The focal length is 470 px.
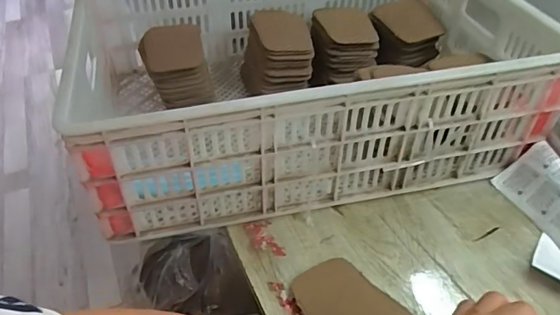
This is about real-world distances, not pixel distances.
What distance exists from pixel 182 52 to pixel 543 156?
574 millimetres

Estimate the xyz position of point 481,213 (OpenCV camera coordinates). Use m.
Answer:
(0.260, 0.073, 0.619)

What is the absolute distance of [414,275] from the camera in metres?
0.545

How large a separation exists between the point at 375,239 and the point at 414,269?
0.193 ft

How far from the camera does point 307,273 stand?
541 mm

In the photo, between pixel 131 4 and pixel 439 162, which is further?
pixel 131 4

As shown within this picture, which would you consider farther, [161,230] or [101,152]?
[161,230]

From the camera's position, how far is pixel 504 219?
611mm

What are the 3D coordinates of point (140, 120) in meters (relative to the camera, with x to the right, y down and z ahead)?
(-0.138, -0.036, 0.456)

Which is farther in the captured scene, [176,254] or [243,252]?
[176,254]

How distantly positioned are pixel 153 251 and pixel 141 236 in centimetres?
43.4

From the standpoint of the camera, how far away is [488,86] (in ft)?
1.811

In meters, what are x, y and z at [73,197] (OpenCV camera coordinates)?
(-0.658, 0.127, 1.457)

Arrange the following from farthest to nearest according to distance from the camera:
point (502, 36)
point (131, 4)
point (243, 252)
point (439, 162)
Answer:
point (131, 4), point (502, 36), point (439, 162), point (243, 252)

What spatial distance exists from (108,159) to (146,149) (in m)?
0.041

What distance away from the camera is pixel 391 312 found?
0.498 m

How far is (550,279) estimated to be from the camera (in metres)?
0.540

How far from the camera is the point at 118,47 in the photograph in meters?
0.855

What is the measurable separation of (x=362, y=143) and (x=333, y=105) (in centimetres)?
7.7

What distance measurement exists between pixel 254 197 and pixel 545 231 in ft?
1.192

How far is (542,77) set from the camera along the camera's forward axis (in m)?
0.570

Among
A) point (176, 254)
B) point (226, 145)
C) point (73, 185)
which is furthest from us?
point (73, 185)

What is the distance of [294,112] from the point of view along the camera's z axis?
504 millimetres
